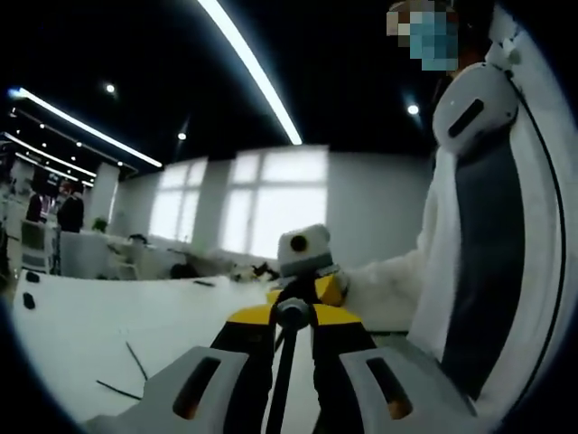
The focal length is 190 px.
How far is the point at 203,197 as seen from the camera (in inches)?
118.82

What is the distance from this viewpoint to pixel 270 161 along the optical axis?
2.83 metres

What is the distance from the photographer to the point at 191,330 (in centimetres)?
54.7

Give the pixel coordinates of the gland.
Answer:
(293, 312)

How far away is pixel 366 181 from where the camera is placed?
238.7 cm

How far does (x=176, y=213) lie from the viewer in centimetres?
310.6

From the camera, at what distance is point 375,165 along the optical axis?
7.831ft

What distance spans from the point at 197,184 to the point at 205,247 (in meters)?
1.15

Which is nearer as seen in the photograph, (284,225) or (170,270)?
(170,270)

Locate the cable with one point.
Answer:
(283, 379)

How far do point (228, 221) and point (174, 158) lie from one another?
214.9cm

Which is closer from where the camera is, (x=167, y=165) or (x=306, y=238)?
(x=306, y=238)

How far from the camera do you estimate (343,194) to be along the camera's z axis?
7.995ft

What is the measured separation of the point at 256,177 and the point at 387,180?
191.5 centimetres

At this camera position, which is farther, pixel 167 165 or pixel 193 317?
pixel 167 165

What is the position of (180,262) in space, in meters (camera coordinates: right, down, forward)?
(-1.064, 0.429, 1.576)

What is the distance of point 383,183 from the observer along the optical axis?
7.590 ft

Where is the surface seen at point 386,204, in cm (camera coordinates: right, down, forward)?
(124.1, -16.9, 225.1)

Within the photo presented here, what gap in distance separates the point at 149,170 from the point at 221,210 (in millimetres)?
2652
